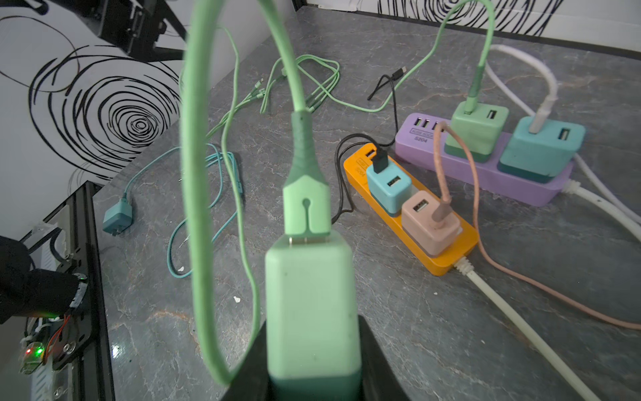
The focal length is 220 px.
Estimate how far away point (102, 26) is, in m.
0.230
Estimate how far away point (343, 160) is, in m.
0.331
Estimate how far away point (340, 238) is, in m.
0.069
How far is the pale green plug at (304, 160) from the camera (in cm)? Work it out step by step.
True size ≈ 3.8 cm
Edges: (303, 111), (308, 237)
Apparent size = √((308 - 303)² + (237 - 111)²) = 126 px
Distance = focal length · true size / apparent size = 220 · 3.8 / 126 = 6.6 cm
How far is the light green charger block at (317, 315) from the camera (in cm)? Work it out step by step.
True size ≈ 2.5 cm
Edges: (267, 318), (357, 314)
Apparent size = √((357 - 267)² + (318 - 314)²) = 90 px
Distance = focal length · true size / apparent size = 220 · 2.5 / 90 = 6.1 cm
